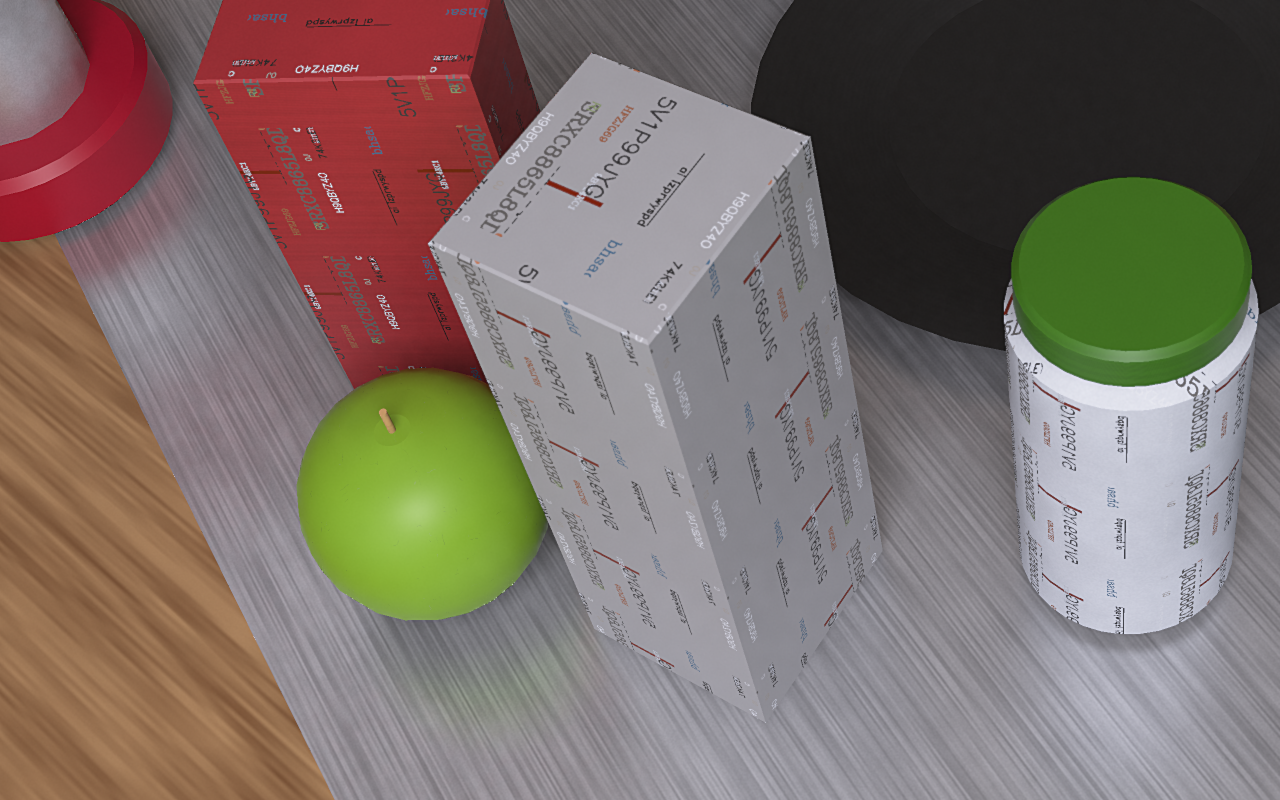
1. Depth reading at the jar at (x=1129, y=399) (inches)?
20.6 inches
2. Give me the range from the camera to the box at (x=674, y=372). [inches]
19.2 inches
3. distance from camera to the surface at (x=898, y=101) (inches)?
30.1 inches
